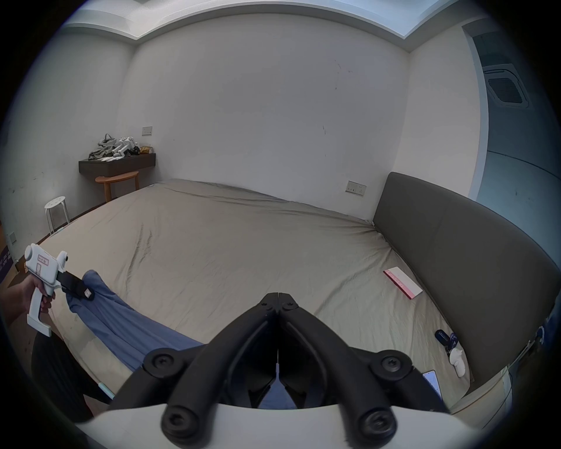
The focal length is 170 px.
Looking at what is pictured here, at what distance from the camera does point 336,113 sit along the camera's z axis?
1078 millimetres

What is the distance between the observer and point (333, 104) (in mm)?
1049

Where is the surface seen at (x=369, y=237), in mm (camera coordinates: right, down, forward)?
(626, 90, 1060)

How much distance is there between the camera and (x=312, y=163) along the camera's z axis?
1.26 meters

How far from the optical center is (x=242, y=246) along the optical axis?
0.69 metres

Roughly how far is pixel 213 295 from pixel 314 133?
1.27m

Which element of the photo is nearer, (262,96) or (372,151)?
(262,96)

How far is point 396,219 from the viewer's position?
1.01 m

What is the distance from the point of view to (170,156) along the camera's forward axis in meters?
1.32

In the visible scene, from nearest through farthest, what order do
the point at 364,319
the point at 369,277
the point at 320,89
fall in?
the point at 364,319
the point at 369,277
the point at 320,89

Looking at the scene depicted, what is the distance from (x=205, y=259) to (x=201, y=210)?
1.478 feet

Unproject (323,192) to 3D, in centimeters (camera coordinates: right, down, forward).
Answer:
(36.6, -27.2, 135.4)

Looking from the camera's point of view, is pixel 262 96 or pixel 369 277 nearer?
pixel 369 277

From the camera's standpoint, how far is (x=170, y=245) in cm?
57.3

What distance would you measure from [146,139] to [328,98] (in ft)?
6.06

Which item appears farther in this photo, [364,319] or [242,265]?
[242,265]

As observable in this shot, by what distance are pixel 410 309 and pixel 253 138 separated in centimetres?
148.4

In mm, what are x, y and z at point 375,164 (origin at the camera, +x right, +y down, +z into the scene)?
(809, -516, 1204)

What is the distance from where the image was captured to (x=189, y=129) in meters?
1.21

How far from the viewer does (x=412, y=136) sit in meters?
0.91

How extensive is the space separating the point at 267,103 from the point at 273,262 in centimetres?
120.7

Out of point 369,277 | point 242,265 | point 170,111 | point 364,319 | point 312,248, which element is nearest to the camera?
point 364,319

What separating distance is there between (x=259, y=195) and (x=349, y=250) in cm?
83.4
